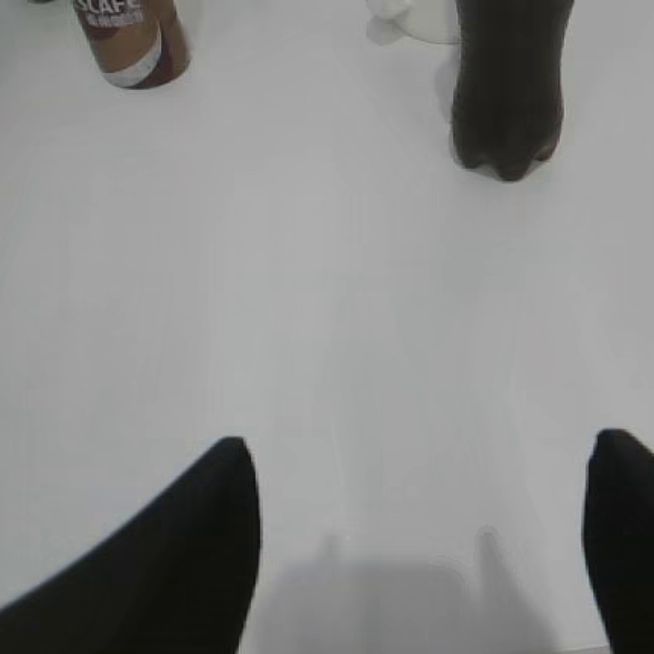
If you push the dark bottle at x=508, y=105 toward the centre of the photo, on which side of it are you, right or left?

right

Coming at the dark bottle at x=508, y=105 from the side nearest the gripper: is that from the right or left in the image?

left

